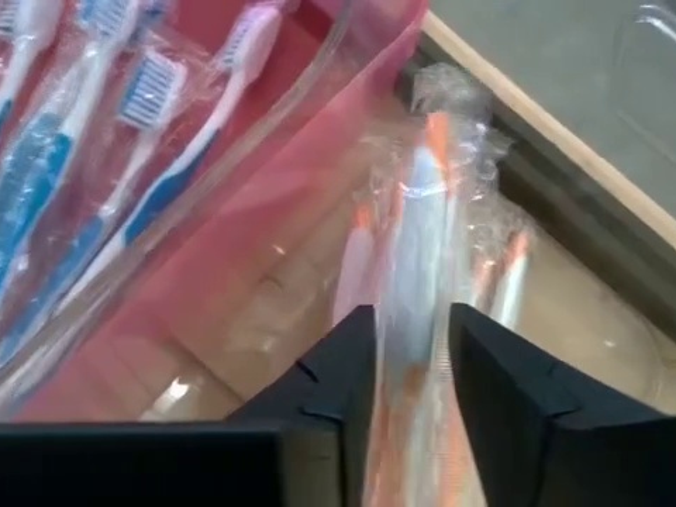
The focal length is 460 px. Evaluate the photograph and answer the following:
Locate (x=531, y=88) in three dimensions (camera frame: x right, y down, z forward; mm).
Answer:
(75, -64, 170)

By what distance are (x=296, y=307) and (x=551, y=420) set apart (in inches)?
4.89

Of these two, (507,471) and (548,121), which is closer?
(507,471)

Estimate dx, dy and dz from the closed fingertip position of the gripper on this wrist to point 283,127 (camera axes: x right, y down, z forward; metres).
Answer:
(-0.034, -0.051, 0.014)

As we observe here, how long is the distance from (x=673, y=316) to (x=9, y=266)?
0.765 ft

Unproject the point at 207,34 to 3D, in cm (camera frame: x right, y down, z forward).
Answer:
(-5.0, -8.5, 18.2)

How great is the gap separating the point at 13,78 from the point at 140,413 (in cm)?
13.0

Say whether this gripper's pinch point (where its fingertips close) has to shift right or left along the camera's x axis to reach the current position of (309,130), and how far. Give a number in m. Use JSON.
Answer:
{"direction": "left", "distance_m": 0.028}

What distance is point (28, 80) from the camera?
0.586 ft

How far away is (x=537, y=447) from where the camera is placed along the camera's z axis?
62 millimetres

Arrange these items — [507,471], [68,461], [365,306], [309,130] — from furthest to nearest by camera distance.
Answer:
[309,130] → [365,306] → [507,471] → [68,461]

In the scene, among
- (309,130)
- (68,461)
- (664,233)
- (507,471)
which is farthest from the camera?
(664,233)

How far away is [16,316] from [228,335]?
0.066m

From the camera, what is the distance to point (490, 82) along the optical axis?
0.164 meters

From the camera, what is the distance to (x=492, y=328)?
88mm

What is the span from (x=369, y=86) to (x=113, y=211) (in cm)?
9.9

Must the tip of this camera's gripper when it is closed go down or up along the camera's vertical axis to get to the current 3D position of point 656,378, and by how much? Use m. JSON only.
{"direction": "down", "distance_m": 0.031}

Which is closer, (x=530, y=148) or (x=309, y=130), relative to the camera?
(x=309, y=130)

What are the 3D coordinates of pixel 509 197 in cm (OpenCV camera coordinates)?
(6.6, -2.1, 17.1)

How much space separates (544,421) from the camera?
2.35 inches

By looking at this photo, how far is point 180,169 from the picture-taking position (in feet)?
0.559

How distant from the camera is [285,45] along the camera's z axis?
181 millimetres

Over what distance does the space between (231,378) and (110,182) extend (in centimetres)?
8.1

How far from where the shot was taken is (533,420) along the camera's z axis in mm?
63

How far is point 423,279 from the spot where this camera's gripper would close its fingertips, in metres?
0.012

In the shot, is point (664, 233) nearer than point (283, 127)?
No

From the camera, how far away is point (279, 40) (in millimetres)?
181
